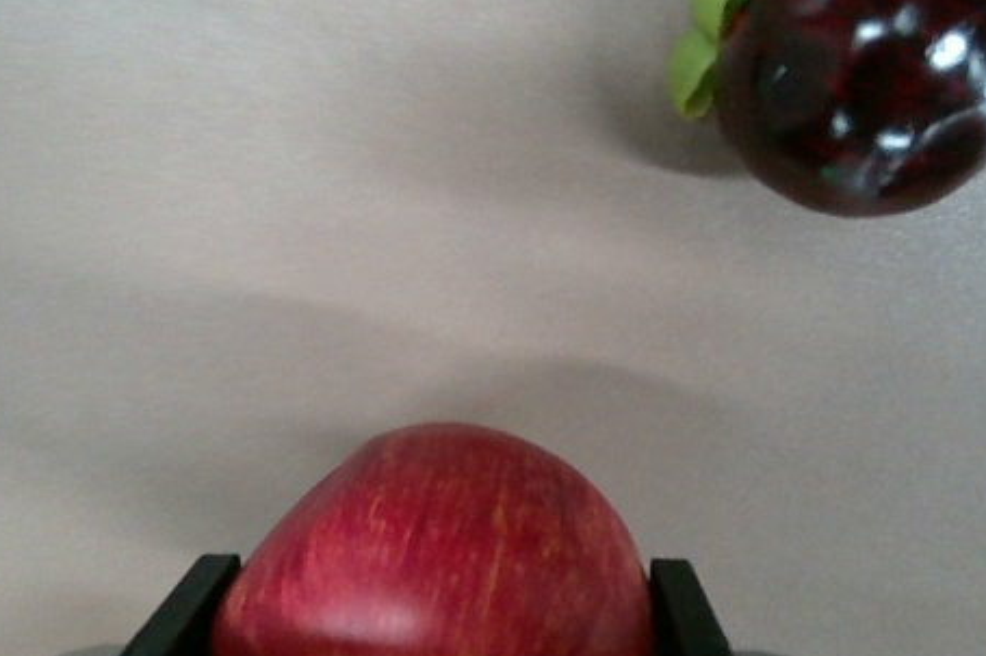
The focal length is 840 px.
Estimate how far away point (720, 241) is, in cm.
19.6
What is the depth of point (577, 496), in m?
0.128
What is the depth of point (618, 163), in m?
0.191
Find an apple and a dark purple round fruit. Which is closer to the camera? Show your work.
Apple: pixel (436, 572), depth ≈ 11.0 cm
Dark purple round fruit: pixel (883, 33), depth ≈ 13.5 cm
Depths: 11.0 < 13.5
Closer to the camera: apple
